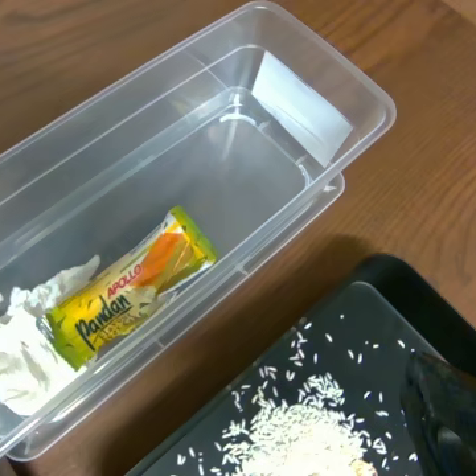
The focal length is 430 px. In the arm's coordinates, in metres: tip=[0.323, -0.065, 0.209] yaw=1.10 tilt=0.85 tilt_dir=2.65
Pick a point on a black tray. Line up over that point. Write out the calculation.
Black tray: pixel (385, 312)
Spot straight below the gripper: (174, 418)
Offset right in the image ≈ 0.158 m
Offset up in the image ≈ 0.075 m
Image right, in the arm's axes = (cos(yaw), sin(yaw)) = (cos(1.10), sin(1.10)) = (0.454, 0.891)
Image up, in the arm's axes = (-sin(yaw), cos(yaw)) = (-0.891, 0.454)
Move = offset right × image right + offset up × image up = 0.158 × (0.454, 0.891) + 0.075 × (-0.891, 0.454) = (0.005, 0.175) m
Target = tip + move = (0.323, -0.065) + (0.005, 0.175) = (0.328, 0.110) m
Distance to move = √(0.005² + 0.175²) = 0.175 m
Lined up before moving (within 0.02 m)? 0.175 ≥ 0.02, so no
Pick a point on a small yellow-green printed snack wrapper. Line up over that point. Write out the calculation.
Small yellow-green printed snack wrapper: pixel (111, 306)
Spot straight below the gripper: (174, 418)
Offset right in the image ≈ -0.046 m
Offset up in the image ≈ 0.072 m
Image right, in the arm's axes = (cos(yaw), sin(yaw)) = (cos(1.10), sin(1.10)) = (0.454, 0.891)
Image up, in the arm's axes = (-sin(yaw), cos(yaw)) = (-0.891, 0.454)
Move = offset right × image right + offset up × image up = -0.046 × (0.454, 0.891) + 0.072 × (-0.891, 0.454) = (-0.085, -0.008) m
Target = tip + move = (0.323, -0.065) + (-0.085, -0.008) = (0.238, -0.073) m
Distance to move = √((-0.085)² + (-0.008)²) = 0.085 m
Lined up before moving (within 0.02 m)? 0.085 ≥ 0.02, so no
